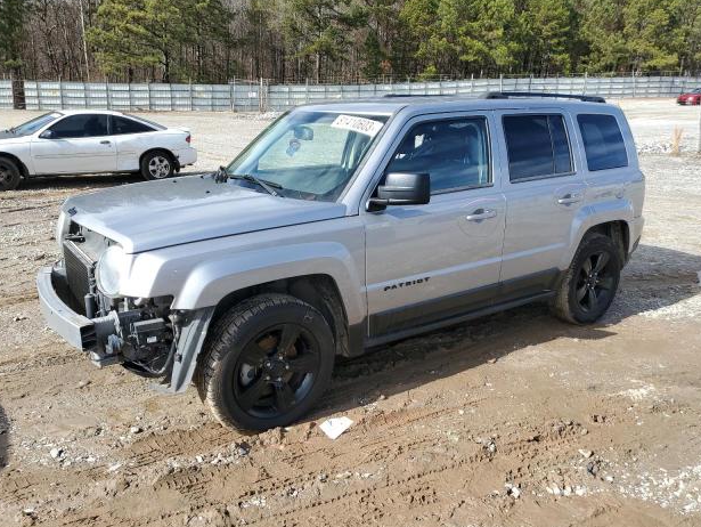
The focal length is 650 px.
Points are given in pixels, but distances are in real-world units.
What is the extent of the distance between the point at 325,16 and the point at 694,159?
48.6 meters

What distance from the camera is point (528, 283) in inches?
205

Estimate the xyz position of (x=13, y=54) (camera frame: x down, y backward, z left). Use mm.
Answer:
(-18583, -57815, 29976)

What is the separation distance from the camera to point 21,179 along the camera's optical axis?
12.5 meters

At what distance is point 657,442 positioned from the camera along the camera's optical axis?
156 inches

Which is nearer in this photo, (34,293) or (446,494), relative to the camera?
(446,494)

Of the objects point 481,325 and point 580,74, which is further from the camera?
point 580,74

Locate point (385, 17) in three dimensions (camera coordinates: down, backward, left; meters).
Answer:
(-26.01, -68.91, -3.74)

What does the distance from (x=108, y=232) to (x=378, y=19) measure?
233 ft

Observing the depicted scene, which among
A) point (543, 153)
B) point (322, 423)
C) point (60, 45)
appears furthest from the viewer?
point (60, 45)

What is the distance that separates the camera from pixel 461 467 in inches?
144

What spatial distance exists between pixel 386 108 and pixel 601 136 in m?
2.30

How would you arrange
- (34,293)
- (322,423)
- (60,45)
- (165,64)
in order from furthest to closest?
(60,45)
(165,64)
(34,293)
(322,423)

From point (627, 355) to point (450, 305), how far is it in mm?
1662

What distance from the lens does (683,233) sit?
9573 millimetres

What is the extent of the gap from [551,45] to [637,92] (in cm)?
1919

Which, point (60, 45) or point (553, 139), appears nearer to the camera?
point (553, 139)

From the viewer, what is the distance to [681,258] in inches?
322

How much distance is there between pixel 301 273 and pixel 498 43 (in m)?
70.4

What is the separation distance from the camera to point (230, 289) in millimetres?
3541

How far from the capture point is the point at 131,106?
44856 millimetres

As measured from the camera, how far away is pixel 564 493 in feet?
11.3

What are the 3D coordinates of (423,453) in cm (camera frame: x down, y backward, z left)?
(110, -378, -42)
